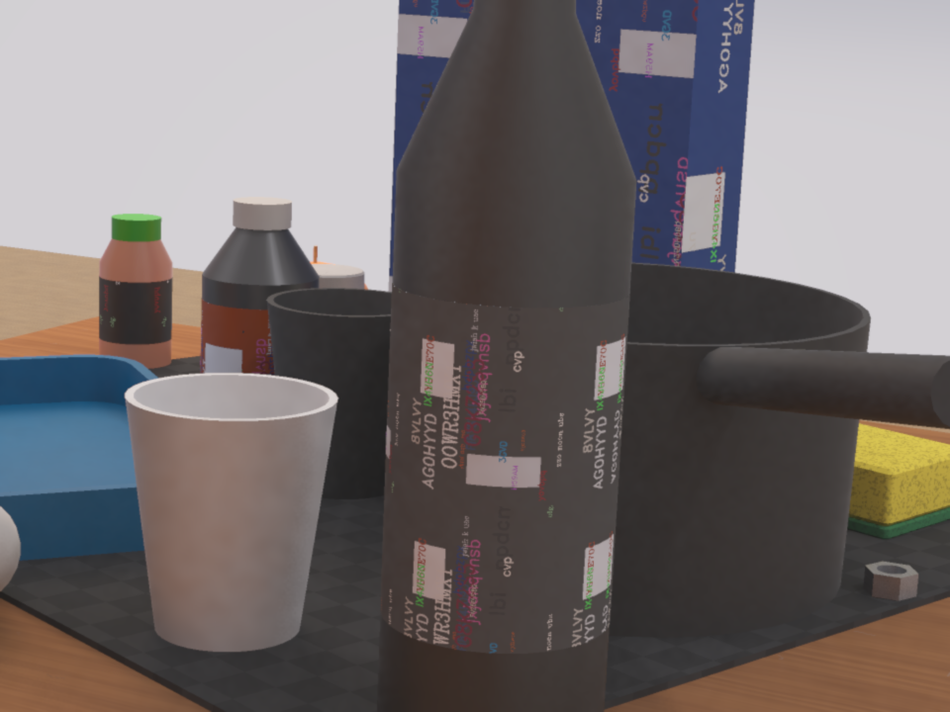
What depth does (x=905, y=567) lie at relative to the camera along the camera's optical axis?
31.97 inches

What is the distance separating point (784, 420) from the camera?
74.1 cm

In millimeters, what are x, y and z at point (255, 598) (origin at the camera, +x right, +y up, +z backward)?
(-80, -88, -704)

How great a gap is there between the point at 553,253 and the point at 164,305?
0.627 metres

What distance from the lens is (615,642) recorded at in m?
0.736

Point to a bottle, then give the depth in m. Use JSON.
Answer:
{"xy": [136, 292], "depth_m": 1.159}

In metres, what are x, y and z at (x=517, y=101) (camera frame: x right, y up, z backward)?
(0.013, 0.076, -0.581)

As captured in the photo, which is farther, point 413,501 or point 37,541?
point 37,541

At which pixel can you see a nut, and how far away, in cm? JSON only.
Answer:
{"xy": [891, 580], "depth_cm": 79.9}

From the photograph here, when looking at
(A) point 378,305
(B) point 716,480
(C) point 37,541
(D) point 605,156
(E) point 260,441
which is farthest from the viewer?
(A) point 378,305

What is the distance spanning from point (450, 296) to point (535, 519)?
74mm

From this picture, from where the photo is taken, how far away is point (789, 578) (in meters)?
0.762

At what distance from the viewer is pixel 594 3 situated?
100.9 centimetres

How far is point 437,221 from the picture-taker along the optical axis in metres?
0.586

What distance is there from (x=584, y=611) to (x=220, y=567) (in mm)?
151

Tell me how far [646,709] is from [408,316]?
177 millimetres

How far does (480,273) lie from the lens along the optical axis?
582mm

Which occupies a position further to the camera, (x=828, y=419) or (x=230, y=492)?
(x=828, y=419)

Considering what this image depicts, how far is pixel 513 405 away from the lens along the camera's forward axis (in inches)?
23.19
